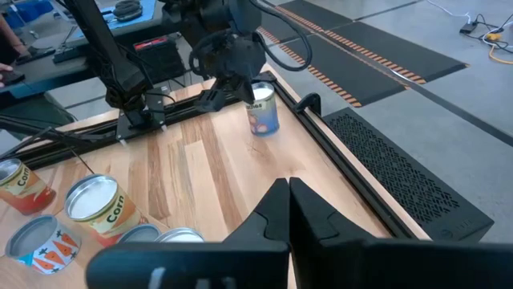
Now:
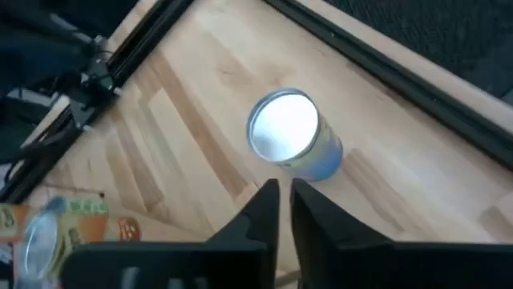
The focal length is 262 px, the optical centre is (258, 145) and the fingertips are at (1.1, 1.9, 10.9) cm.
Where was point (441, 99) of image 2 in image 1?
[393, 217]
